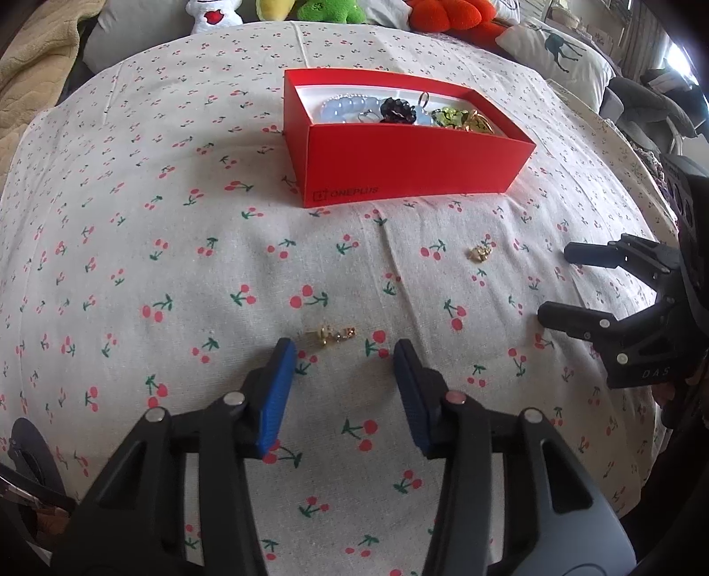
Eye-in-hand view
Q1. Estimate depth: the small gold earring at (x=334, y=334). (in millimetres)
A1. Approx. 123 mm

Q2. Estimate depth: the red open box at (x=411, y=164). (in millimetres)
A2. Approx. 148 mm

Q3. Estimate depth: the spot at pixel (x=335, y=305). (in millimetres)
A3. Approx. 130 mm

Q4. Estimate depth: the spot at pixel (x=223, y=129). (in millimetres)
A4. Approx. 188 mm

Q5. Estimate depth: the spot at pixel (x=164, y=270). (in millimetres)
A5. Approx. 123 mm

Q6. Estimate depth: the spot at pixel (x=395, y=180). (in millimetres)
A6. Approx. 157 mm

